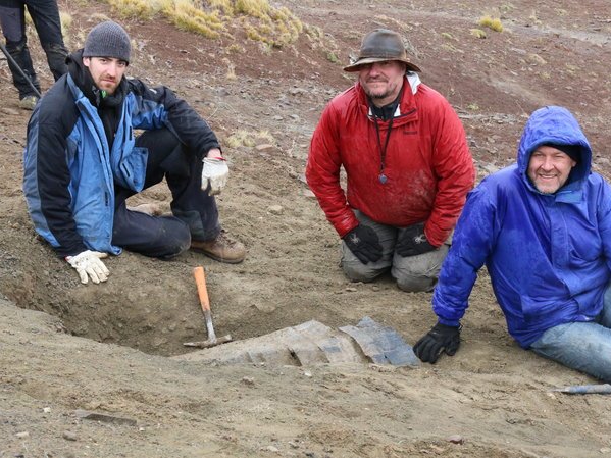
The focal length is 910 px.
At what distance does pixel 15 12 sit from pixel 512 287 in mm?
5369

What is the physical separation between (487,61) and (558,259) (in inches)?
452

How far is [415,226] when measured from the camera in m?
6.13

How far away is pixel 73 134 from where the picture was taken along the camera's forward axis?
5.29 meters

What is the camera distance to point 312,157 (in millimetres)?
5973

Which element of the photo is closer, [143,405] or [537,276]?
[143,405]

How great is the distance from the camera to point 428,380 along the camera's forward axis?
445 cm

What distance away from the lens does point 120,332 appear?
5.35 meters

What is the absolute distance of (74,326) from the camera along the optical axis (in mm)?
5255

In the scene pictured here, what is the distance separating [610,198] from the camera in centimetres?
462

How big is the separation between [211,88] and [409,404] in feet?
24.7

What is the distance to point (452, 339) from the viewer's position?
500 cm

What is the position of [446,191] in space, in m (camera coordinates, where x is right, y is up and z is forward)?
(0.89, 0.24, 5.75)

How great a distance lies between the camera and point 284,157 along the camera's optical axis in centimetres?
876

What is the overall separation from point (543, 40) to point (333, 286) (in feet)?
44.5

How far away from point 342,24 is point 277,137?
23.9 feet

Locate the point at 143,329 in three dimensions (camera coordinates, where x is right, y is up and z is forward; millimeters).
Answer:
(-967, -602, 5406)

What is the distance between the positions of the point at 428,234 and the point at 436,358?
1263 millimetres

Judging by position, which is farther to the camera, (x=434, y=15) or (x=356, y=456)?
(x=434, y=15)

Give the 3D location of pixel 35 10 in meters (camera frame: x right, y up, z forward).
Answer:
(-2.39, 1.93, 8.03)

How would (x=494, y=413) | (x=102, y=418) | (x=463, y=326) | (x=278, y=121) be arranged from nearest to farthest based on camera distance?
(x=102, y=418)
(x=494, y=413)
(x=463, y=326)
(x=278, y=121)

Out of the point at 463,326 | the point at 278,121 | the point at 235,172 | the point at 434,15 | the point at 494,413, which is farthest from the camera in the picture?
the point at 434,15

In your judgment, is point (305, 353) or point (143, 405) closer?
point (143, 405)
